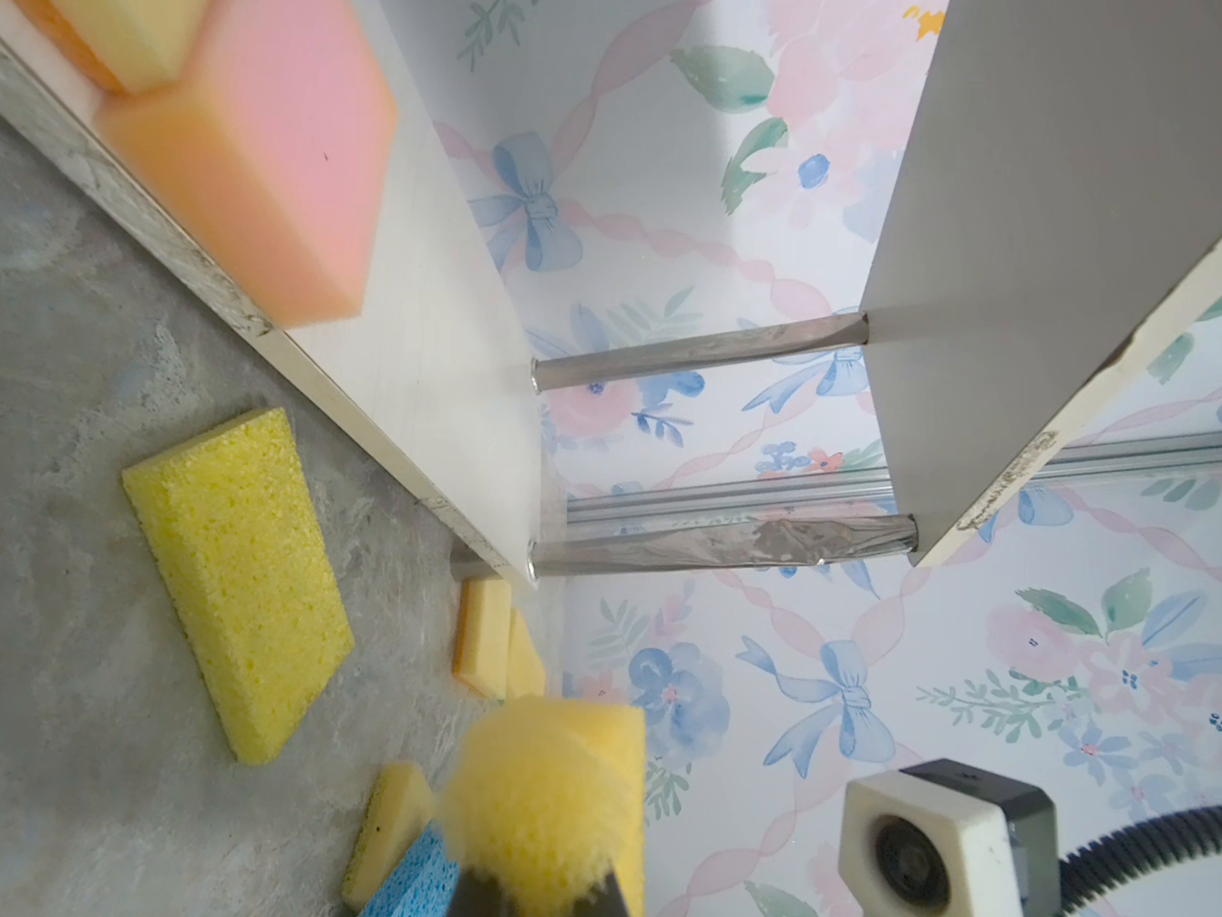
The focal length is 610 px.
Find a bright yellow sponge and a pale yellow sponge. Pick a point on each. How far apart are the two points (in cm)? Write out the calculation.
Bright yellow sponge: at (483, 632), depth ~ 48.6 cm
Pale yellow sponge: at (221, 495), depth ~ 23.8 cm
Offset in the image plane ~ 13.7 cm
Depth offset = 48.6 - 23.8 = 24.8 cm
Straight-line distance = sqrt(offset in the image plane**2 + depth offset**2) = sqrt(13.7**2 + 24.8**2) = 28.3 cm
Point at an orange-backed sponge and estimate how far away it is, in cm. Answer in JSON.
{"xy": [258, 146], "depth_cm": 15.5}
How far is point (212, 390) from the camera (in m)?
0.260
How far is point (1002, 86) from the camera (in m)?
0.261
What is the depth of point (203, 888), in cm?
23.0
